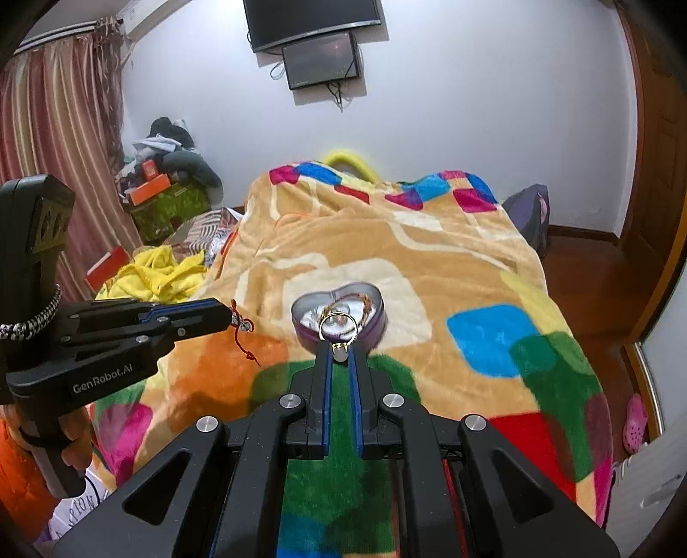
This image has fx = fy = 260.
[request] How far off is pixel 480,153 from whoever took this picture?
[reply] Approximately 120.7cm.
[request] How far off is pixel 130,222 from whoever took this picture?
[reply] Approximately 148.5cm.
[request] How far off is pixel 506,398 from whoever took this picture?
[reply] Approximately 17.2cm.
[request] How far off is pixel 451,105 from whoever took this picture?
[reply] Approximately 108.5cm.
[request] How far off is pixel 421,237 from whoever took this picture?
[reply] Approximately 40.7cm.
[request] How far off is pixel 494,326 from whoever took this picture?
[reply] Approximately 24.6cm.
